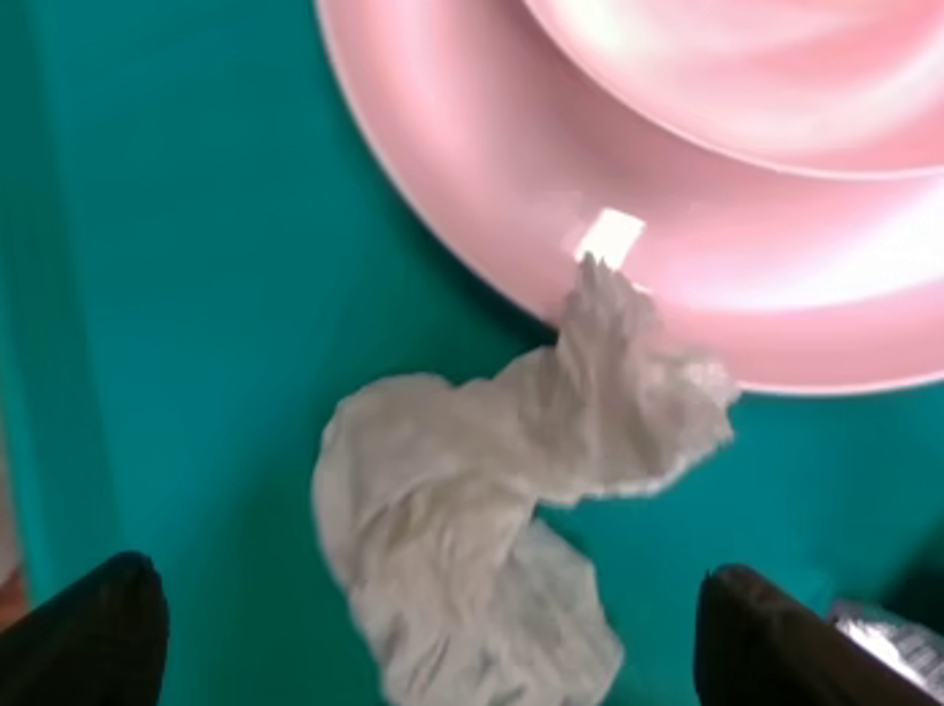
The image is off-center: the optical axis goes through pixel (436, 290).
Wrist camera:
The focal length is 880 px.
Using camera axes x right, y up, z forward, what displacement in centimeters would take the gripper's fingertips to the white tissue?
[2.8, 1.2, 5.1]

